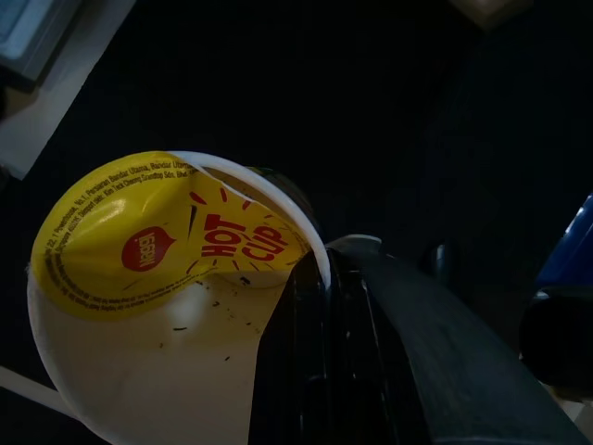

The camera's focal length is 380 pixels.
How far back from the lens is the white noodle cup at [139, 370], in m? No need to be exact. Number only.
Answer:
0.12
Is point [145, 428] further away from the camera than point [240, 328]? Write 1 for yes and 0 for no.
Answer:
0
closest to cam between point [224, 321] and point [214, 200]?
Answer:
point [214, 200]
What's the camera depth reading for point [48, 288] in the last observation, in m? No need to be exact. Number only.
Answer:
0.09
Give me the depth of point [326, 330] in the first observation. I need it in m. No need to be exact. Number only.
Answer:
0.08
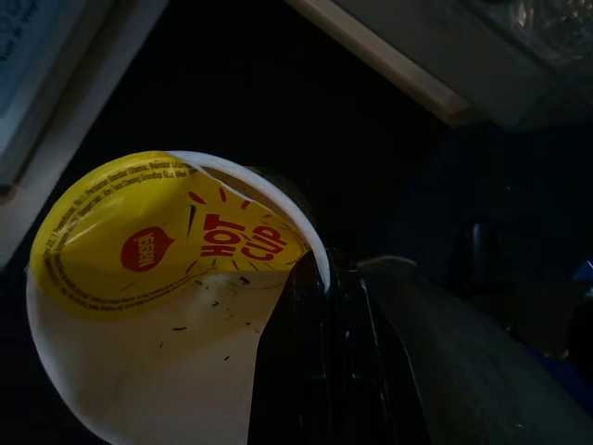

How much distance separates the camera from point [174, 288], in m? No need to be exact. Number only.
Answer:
0.14
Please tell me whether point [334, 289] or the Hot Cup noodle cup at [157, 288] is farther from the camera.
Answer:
Hot Cup noodle cup at [157, 288]
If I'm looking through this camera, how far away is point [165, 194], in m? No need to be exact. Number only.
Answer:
0.10
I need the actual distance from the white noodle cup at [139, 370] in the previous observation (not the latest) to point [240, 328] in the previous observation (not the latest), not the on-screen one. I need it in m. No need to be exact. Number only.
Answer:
0.04
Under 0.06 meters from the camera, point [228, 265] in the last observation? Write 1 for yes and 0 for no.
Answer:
0
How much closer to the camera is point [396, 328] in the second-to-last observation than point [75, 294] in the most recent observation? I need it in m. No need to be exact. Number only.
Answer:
0.03
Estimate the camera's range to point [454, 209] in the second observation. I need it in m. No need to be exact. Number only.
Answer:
0.66
